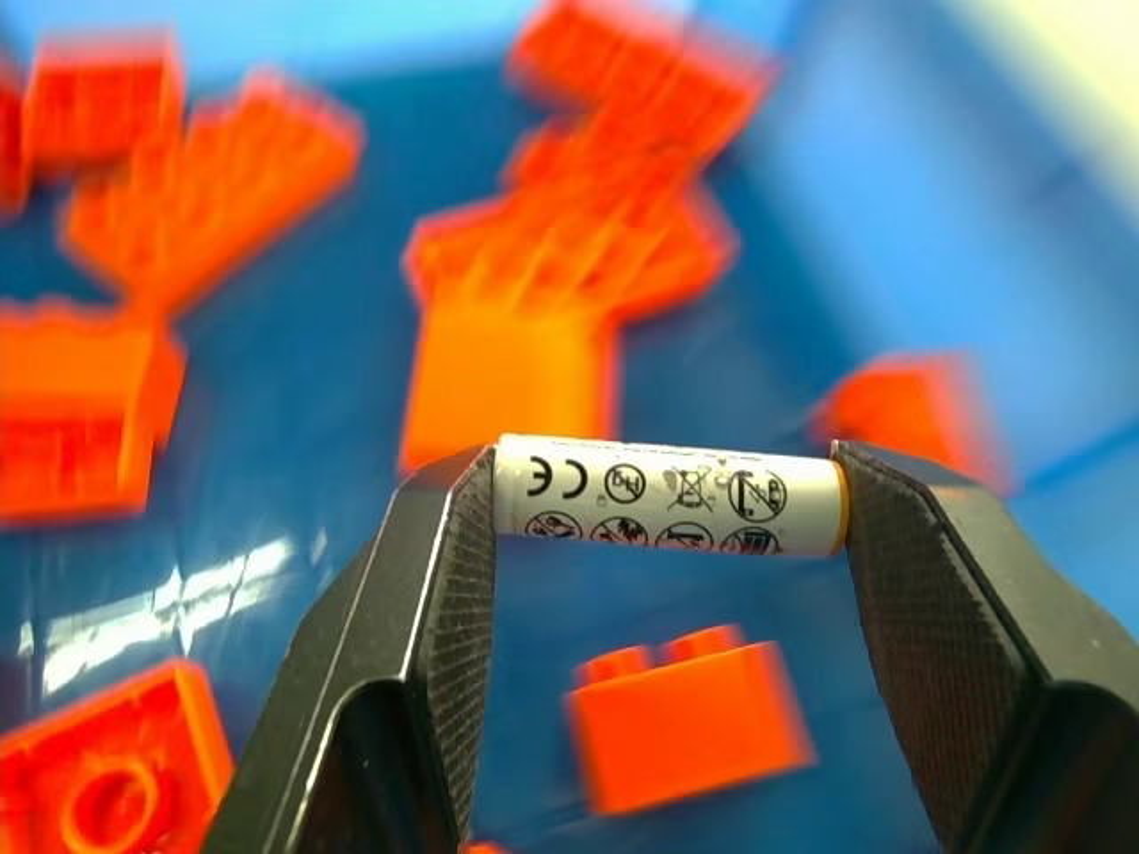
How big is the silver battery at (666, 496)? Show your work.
Actual size ≈ 4.8 cm
Edges: (497, 483), (845, 511)
Apparent size = √((845 − 497)² + (511 − 483)²) = 349 px
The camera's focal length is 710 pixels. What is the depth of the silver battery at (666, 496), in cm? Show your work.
Depth = focal length × actual size / apparent size = 710 × 4.8 / 349 = 9.8 cm
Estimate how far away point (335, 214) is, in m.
0.17
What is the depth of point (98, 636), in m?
0.13
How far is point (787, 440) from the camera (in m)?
0.15
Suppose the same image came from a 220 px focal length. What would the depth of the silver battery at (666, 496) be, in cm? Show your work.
Depth = focal length × actual size / apparent size = 220 × 4.8 / 349 = 3.0 cm
